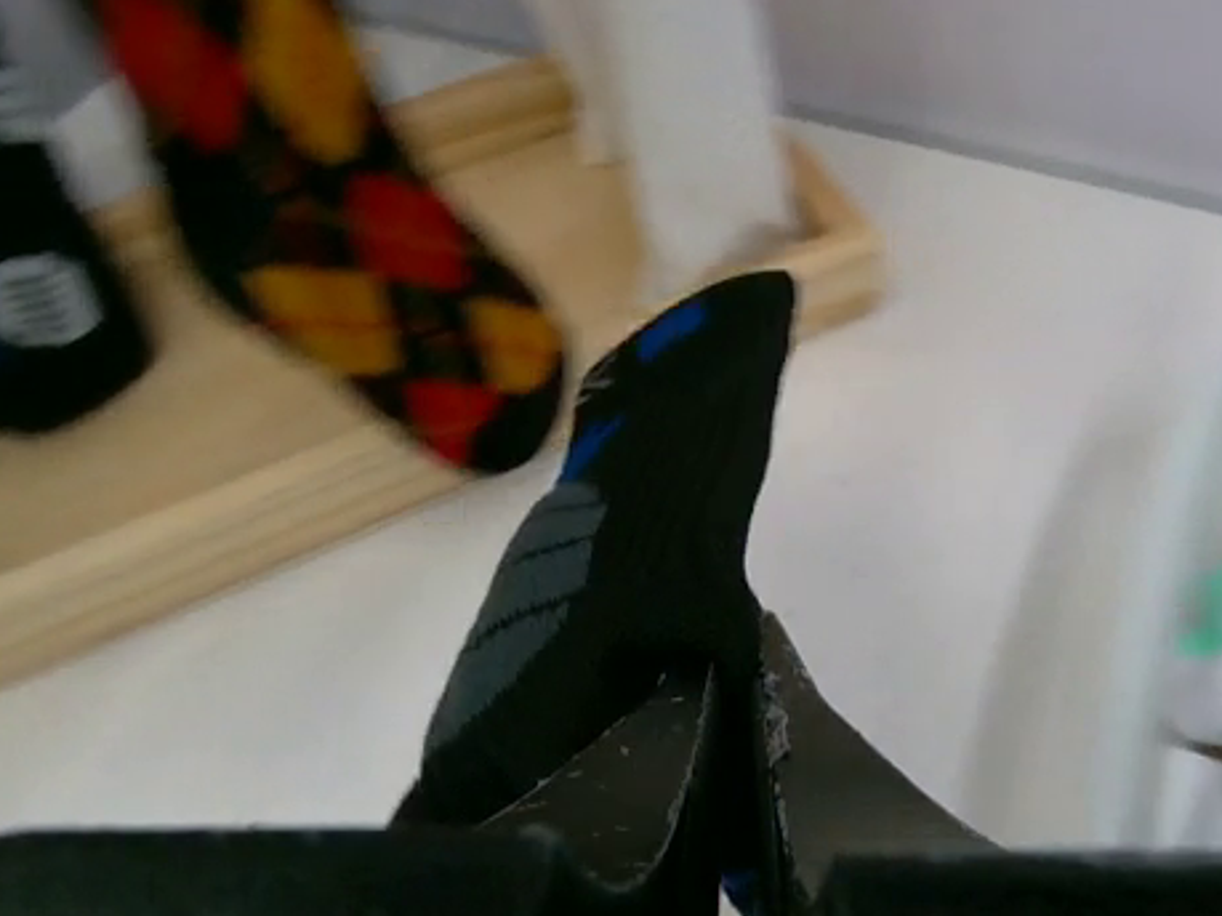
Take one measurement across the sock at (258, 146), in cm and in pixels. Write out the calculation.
Physical span ~ 6.6 cm
Opposite edges: (170, 201), (363, 82)
Apparent span = sqrt((363 - 170)**2 + (201 - 82)**2) = 227 px
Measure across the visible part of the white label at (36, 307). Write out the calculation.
Physical span ~ 4.6 cm
Opposite edges: (28, 256), (43, 348)
Apparent span = sqrt((43 - 28)**2 + (348 - 256)**2) = 93 px
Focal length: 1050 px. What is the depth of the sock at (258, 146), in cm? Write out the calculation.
Distance from the camera = focal length * physical span / apparent span = 1050 * 6.6 / 227 = 30.5 cm
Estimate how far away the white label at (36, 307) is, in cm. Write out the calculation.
Distance from the camera = focal length * physical span / apparent span = 1050 * 4.6 / 93 = 51.9 cm
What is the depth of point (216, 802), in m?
0.421
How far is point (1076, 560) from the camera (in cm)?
46.5
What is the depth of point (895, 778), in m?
0.089
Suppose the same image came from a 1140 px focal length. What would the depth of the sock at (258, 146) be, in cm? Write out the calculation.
Distance from the camera = focal length * physical span / apparent span = 1140 * 6.6 / 227 = 33.1 cm
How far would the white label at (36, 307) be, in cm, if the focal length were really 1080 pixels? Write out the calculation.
Distance from the camera = focal length * physical span / apparent span = 1080 * 4.6 / 93 = 53.4 cm
